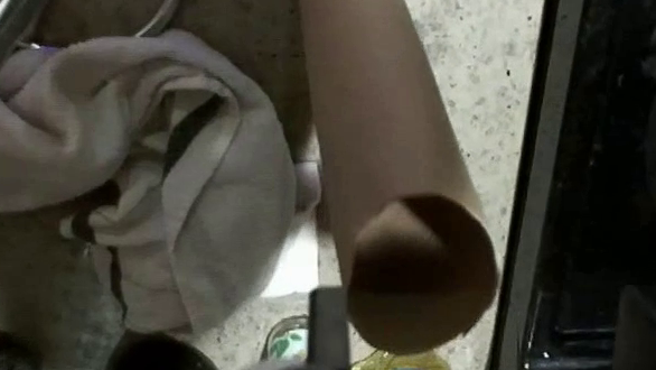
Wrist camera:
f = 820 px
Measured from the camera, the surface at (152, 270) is 46.8 cm away.
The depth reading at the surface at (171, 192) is 44.4 cm.
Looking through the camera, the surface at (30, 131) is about 40.3 cm away.
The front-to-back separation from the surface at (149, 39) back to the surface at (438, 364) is 16.9 cm.
